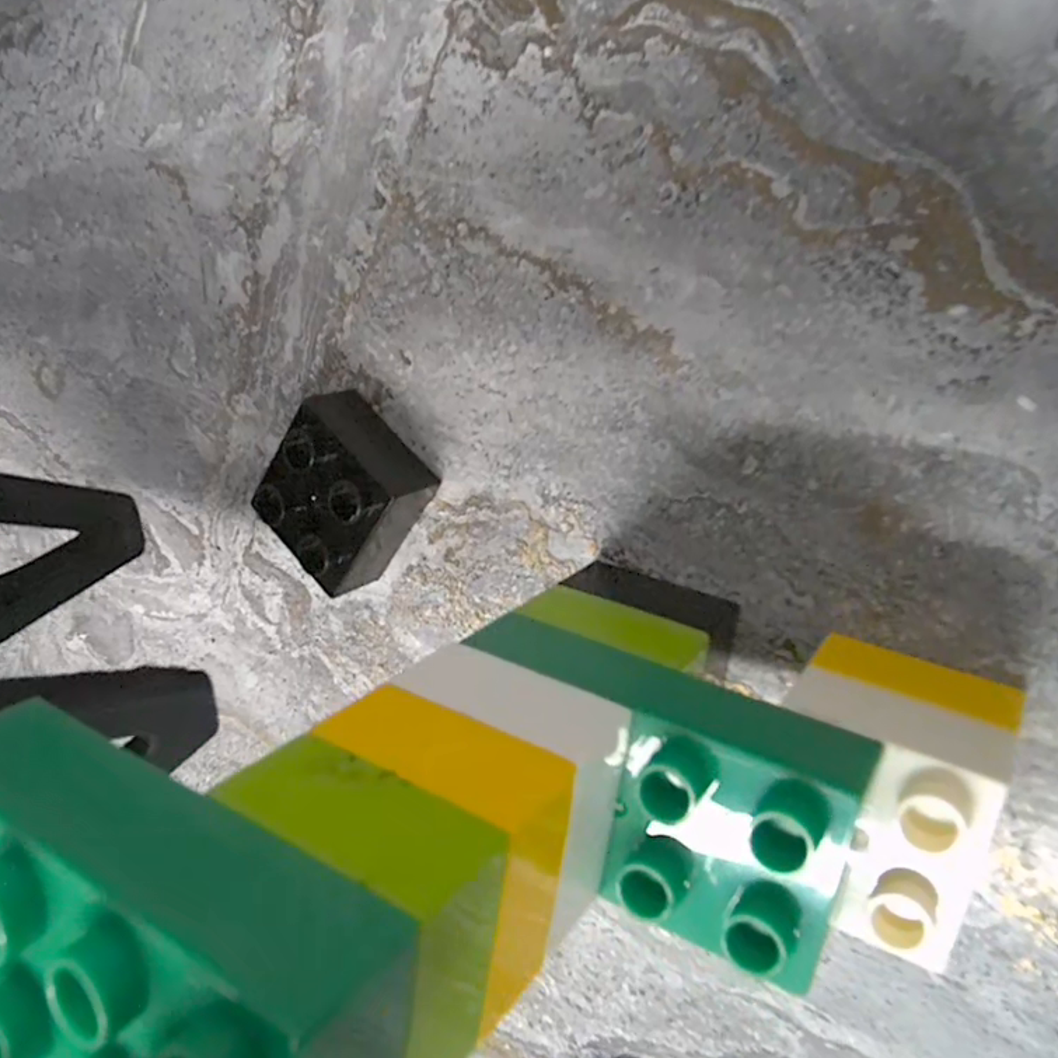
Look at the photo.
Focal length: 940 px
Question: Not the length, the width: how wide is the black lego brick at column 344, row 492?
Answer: about 35 mm

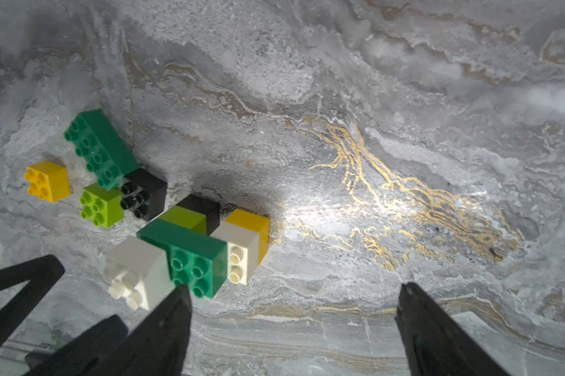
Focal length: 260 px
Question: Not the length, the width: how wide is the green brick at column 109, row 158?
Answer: about 37 mm

